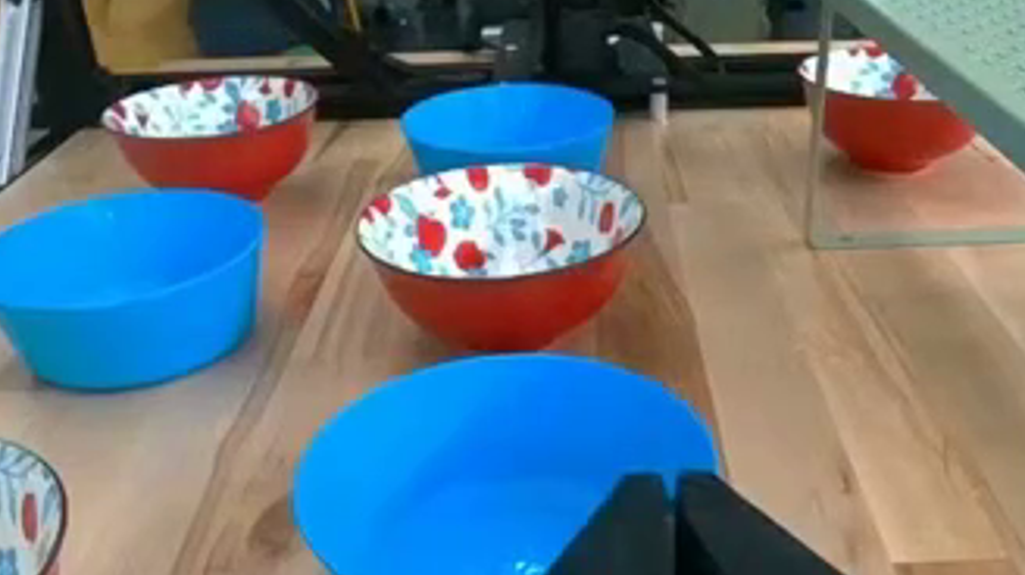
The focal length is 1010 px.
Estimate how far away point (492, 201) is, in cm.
47.5
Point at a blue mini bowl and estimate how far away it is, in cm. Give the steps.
Location: (489, 123)
Edge pixels: (404, 129), (610, 125)
Apparent size = sqrt((610 - 404)**2 + (129 - 125)**2) = 206 px
Physical size ~ 11.8 cm
Depth = focal length * physical size / apparent size = 1010 * 11.8 / 206 = 57.9 cm
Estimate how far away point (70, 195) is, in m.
0.617
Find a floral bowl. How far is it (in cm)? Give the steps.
Location: (204, 139)
Edge pixels: (120, 137), (307, 137)
Apparent size = 307 - 120 = 187 px
Physical size ~ 9.9 cm
Depth = focal length * physical size / apparent size = 1010 * 9.9 / 187 = 53.5 cm
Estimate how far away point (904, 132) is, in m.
0.567
